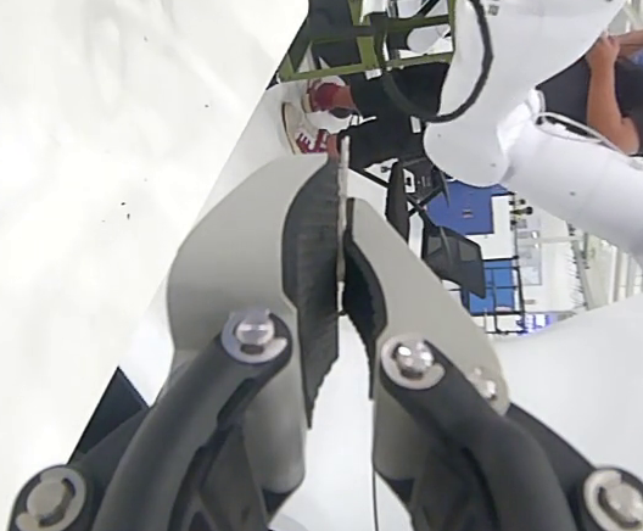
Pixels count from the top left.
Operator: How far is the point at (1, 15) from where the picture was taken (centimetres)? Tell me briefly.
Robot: Measured from the camera, the point at (1, 15) is 28.6 centimetres away.
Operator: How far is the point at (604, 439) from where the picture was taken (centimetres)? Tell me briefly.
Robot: Measured from the camera, the point at (604, 439) is 37.8 centimetres away.
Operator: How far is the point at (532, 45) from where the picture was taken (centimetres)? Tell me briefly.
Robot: Measured from the camera, the point at (532, 45) is 40.7 centimetres away.
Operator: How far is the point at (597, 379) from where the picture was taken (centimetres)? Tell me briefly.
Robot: Measured from the camera, the point at (597, 379) is 40.6 centimetres away.
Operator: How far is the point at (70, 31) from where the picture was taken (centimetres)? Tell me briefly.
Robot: Measured from the camera, the point at (70, 31) is 33.5 centimetres away.
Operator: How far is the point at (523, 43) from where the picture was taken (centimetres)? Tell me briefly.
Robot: Measured from the camera, the point at (523, 43) is 40.7 centimetres away.
